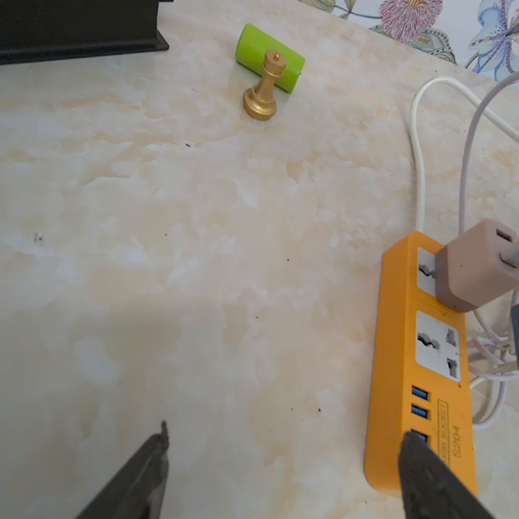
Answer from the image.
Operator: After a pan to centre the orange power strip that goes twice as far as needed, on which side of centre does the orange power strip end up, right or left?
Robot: left
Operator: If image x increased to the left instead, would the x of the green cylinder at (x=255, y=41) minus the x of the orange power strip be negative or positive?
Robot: positive
